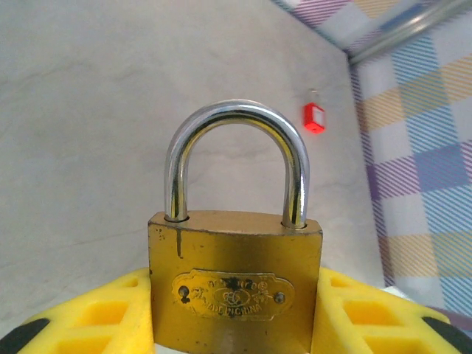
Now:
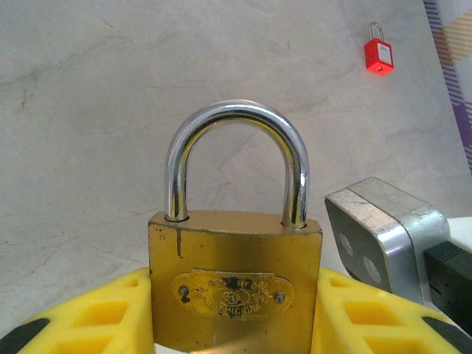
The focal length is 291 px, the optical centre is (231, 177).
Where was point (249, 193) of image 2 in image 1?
hidden
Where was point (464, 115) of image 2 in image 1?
[373, 175]
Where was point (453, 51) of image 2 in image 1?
[369, 122]
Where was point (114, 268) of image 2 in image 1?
[48, 299]
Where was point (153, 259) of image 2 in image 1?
on the gripper
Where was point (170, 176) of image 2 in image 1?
moved
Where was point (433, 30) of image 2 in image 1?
[356, 101]
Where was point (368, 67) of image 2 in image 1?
[305, 125]
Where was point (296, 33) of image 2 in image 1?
[249, 87]
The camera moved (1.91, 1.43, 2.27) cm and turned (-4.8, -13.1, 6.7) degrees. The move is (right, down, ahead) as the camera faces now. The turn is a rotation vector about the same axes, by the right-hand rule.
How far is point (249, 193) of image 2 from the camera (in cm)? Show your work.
In image 1: hidden, so can't triangulate
Depth ≈ 31.4 cm
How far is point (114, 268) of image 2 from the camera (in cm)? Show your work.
In image 1: (48, 299)
Lens distortion: small
Without the rotation = (48, 299) rotated by (4.8, 13.1, -6.7) degrees = (146, 275)
Shift in x = 146 − 114 = 32 px
Pixels from centre = 146 − 231 = -85 px
Depth = (focal length × move right − pixels from centre × move ahead) ÷ shift = (291 × 1.91 − (-85) × 2.27) ÷ 32 = (555.81 − (-192.95)) ÷ 32 = 748.76 ÷ 32 = 23.4 cm
